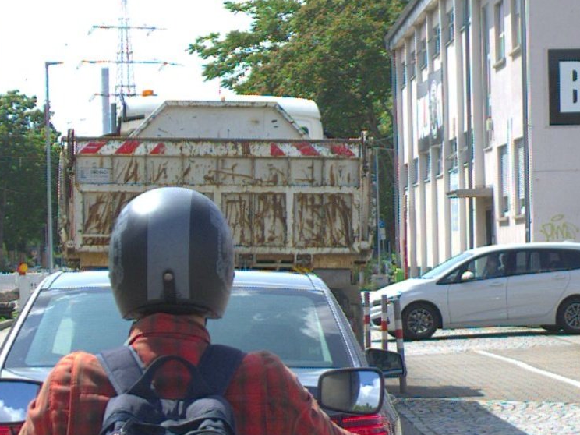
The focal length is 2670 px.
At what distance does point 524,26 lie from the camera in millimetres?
55948

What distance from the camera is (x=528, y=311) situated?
46324 mm

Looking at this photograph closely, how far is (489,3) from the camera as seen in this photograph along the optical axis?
6401cm

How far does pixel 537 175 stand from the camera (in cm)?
5283

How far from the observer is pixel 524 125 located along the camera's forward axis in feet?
182

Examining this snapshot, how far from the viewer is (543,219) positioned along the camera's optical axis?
52.1m

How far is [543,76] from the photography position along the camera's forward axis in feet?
170

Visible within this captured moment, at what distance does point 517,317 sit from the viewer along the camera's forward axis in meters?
46.3

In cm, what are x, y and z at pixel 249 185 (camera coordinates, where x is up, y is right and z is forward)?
(26, -33, 2158)

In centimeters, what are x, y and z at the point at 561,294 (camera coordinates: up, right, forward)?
(-132, 471, 4641)

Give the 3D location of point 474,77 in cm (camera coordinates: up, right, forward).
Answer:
(347, 463, 6708)

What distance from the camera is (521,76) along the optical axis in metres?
55.7
